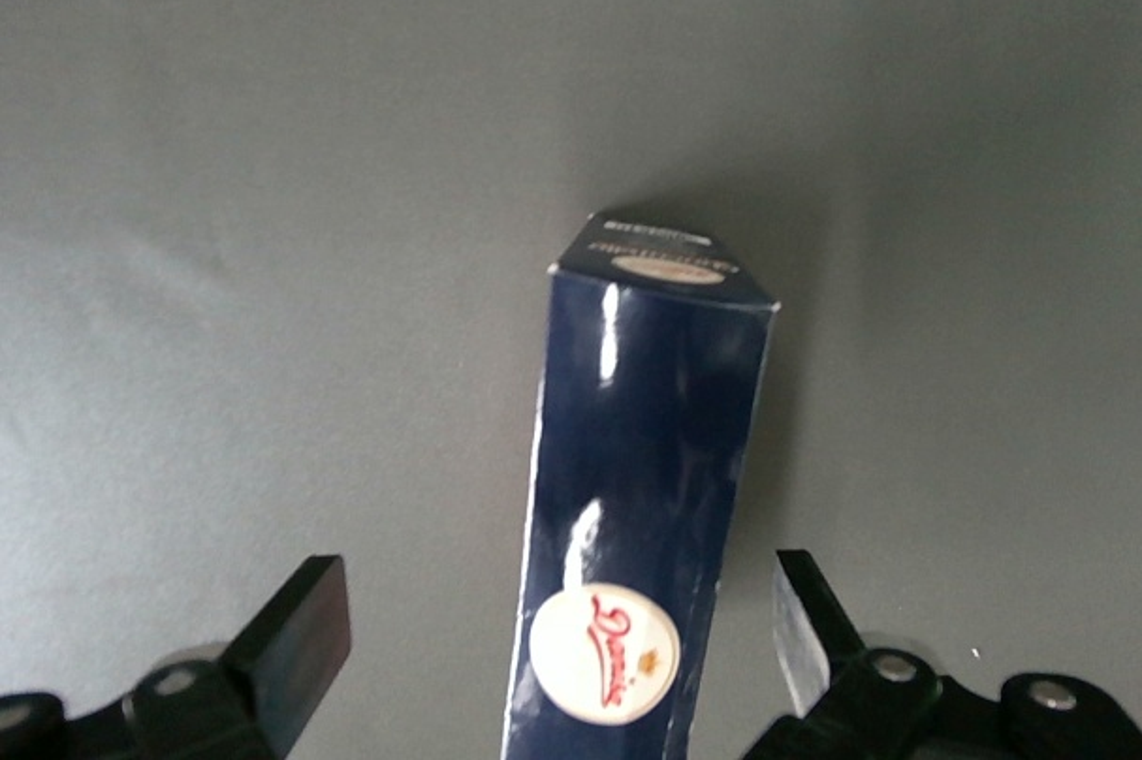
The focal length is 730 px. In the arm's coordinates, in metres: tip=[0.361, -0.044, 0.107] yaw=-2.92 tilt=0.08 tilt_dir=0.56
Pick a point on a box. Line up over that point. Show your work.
Box: at (659, 318)
Where the gripper would land: (553, 552)
Error right in the picture: about 0.024 m
Error up in the picture: about 0.058 m
Picture right, in the arm's axes = (cos(yaw), sin(yaw)) = (cos(-2.92), sin(-2.92)) = (-0.976, -0.220)
Picture up, in the arm's axes = (-sin(yaw), cos(yaw)) = (0.220, -0.976)
Move = error right * picture right + error up * picture up = 0.024 * (-0.976, -0.220) + 0.058 * (0.220, -0.976) = (-0.011, -0.062) m
Goal = tip + move = (0.361, -0.044) + (-0.011, -0.062) = (0.350, -0.106) m
Length of the move = sqrt((-0.011)^2 + (-0.062)^2) = 0.063 m
Lined up to begin with (within 0.02 m)? 0.063 >= 0.02, so no
